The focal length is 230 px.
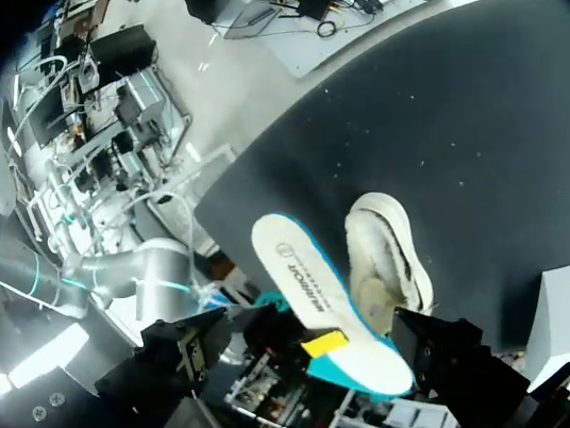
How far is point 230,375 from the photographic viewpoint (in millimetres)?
1484

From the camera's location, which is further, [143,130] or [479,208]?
[143,130]

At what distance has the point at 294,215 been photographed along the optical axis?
410mm

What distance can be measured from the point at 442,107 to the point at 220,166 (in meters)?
1.67

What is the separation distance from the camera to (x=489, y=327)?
268 mm

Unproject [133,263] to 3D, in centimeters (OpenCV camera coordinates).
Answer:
(-26.6, 7.6, 31.9)

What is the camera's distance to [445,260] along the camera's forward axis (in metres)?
0.27

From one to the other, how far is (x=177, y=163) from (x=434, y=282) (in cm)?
240.5

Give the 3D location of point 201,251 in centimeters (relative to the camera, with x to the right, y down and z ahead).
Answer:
(-50.8, 21.6, 127.9)

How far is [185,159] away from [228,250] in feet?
5.43

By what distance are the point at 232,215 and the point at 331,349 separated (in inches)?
16.52

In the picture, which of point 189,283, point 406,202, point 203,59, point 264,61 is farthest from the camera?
point 203,59

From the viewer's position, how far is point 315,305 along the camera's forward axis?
180 millimetres

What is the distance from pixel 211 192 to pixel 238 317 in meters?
0.34

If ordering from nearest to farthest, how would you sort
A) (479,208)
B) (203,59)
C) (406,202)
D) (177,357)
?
(177,357) < (479,208) < (406,202) < (203,59)

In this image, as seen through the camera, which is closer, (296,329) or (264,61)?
(296,329)

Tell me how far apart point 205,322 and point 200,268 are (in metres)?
1.25

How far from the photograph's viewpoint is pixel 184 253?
35.7 cm

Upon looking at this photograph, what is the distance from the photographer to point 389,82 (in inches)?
7.33

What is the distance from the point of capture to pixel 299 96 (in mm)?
1010

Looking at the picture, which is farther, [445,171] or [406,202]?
[406,202]

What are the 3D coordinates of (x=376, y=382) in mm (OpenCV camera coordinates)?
(98, 188, 183)

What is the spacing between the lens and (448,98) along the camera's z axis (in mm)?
157
